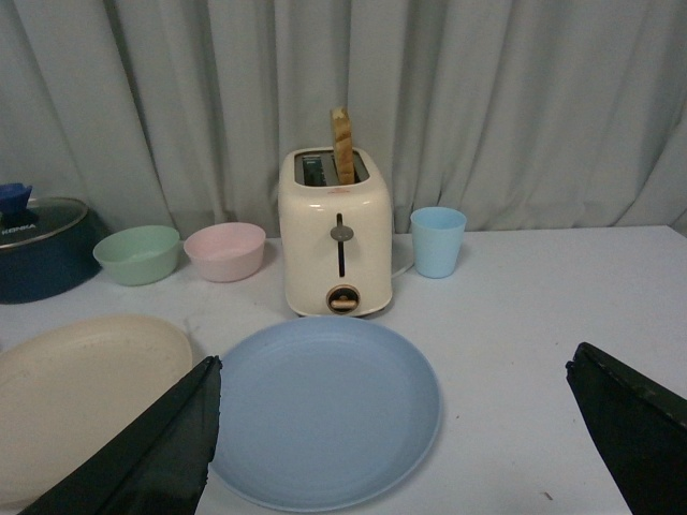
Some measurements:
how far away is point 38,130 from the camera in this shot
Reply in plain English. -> About 60.5 centimetres.
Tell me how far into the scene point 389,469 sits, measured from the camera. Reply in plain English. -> Roughly 35.3 centimetres from the viewpoint.
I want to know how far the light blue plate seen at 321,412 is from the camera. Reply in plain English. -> Close to 40.8 centimetres.
